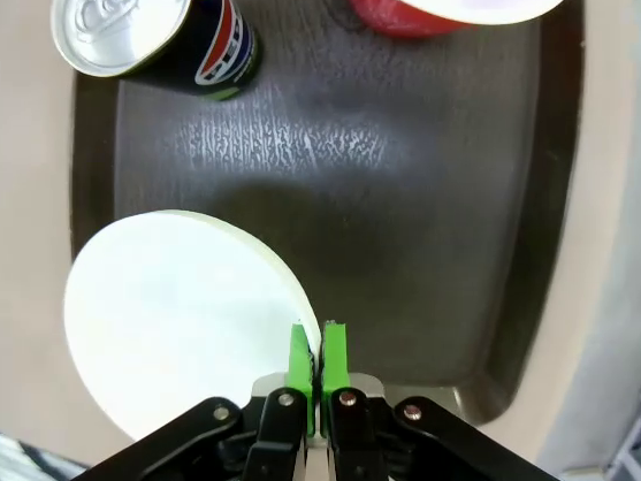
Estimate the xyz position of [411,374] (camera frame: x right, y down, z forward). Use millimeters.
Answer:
(61, 90, 267)

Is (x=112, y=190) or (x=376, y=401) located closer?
(x=376, y=401)

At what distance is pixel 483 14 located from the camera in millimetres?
107

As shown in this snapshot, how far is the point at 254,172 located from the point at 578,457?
199.4 cm

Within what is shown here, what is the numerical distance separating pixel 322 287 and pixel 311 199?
5.3cm

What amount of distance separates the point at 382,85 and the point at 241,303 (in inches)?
5.60

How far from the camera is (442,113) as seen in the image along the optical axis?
8.78 inches

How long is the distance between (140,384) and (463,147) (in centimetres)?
20.8

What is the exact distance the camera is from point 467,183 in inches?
9.20

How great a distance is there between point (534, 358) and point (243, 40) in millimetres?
277

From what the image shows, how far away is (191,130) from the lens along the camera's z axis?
0.738ft

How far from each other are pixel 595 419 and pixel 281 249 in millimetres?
1832

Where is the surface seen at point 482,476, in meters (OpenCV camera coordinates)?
(0.035, 0.050, 0.075)

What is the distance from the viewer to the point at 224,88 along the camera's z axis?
18.3 centimetres

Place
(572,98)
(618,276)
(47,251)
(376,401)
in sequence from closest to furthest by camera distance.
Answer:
(376,401) → (572,98) → (47,251) → (618,276)

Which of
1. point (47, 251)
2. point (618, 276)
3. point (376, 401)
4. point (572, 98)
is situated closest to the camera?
point (376, 401)

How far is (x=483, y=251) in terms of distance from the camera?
0.244 metres

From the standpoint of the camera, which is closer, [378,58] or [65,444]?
[378,58]

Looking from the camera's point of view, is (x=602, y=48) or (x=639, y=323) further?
(x=639, y=323)

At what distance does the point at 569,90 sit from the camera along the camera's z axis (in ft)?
0.656

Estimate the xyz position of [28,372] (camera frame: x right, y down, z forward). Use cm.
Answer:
(-24.4, 11.1, 27.8)

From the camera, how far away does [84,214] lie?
0.219m

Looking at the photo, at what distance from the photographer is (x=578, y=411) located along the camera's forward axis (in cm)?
138.1
